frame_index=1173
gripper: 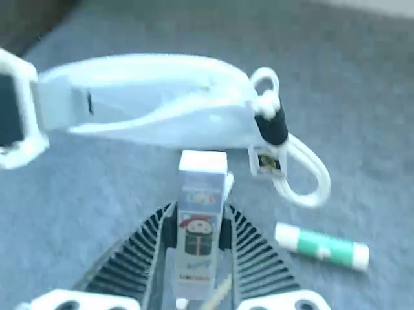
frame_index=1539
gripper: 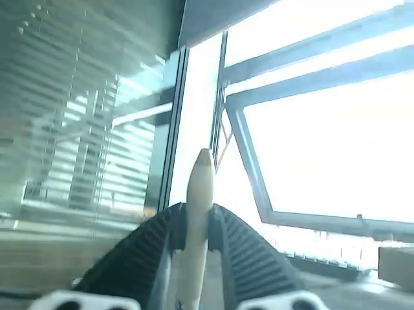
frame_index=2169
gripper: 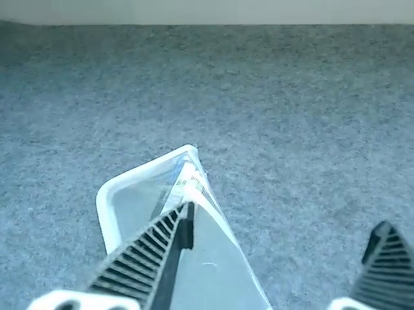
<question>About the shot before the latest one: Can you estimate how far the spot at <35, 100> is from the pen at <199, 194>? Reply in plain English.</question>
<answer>From the pen at <199, 194> to the spot at <35, 100> it is 25.8 in.</answer>
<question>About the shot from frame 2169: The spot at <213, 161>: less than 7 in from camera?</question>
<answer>no</answer>
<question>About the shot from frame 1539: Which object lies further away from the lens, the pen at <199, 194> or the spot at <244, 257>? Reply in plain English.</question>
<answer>Given the pen at <199, 194> and the spot at <244, 257>, the farther one from the lens is the pen at <199, 194>.</answer>
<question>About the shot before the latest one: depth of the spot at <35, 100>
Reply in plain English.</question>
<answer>The spot at <35, 100> lies at roughly 25.1 in from the camera.</answer>
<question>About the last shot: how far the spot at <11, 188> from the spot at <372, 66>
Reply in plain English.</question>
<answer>Between the spot at <11, 188> and the spot at <372, 66>, the distance is 19.6 in.</answer>
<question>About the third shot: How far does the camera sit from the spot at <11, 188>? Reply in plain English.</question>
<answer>Along the camera's viewing axis, the spot at <11, 188> is 14.8 in out.</answer>
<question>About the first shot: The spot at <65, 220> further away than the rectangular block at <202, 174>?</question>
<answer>yes</answer>
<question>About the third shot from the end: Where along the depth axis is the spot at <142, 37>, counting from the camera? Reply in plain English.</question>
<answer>Measured from the camera, the spot at <142, 37> is 19.6 in away.</answer>
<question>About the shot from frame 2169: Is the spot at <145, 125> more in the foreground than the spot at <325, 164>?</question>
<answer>no</answer>
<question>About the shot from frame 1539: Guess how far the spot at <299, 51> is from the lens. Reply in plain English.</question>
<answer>The range from the camera to the spot at <299, 51> is 28.6 in.</answer>
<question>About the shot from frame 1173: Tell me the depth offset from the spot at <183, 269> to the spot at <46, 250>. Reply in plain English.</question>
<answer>With the spot at <183, 269> set to zero depth, the spot at <46, 250> sits at 8.1 in.</answer>
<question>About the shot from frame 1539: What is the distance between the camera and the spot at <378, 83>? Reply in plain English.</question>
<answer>The camera sees the spot at <378, 83> at a depth of 25.4 in.</answer>
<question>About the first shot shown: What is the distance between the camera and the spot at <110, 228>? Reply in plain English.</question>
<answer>The distance between the camera and the spot at <110, 228> comes out to 13.3 in.</answer>
